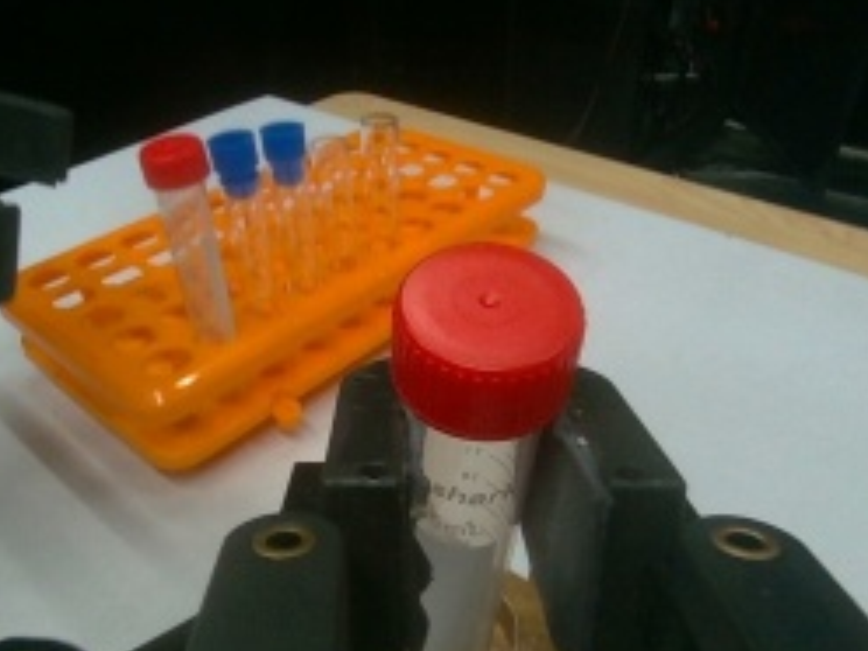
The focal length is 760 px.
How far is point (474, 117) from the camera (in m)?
1.62
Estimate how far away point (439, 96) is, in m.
1.62
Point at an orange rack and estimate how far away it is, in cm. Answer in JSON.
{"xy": [180, 393], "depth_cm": 26.4}
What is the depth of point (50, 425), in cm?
32.0
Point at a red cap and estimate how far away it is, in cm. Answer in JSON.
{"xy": [484, 320], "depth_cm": 6.8}
